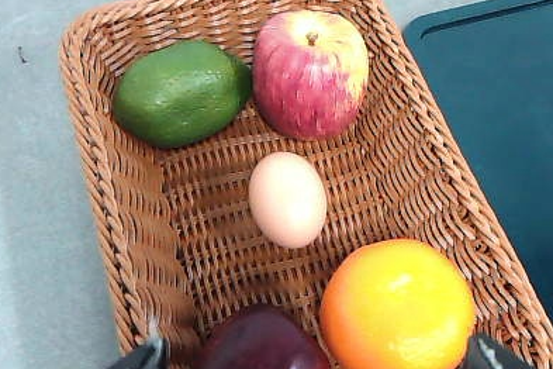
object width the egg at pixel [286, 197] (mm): 44
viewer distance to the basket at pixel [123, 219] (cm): 32.6
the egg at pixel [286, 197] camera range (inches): 13.8
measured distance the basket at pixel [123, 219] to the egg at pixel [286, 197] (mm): 86
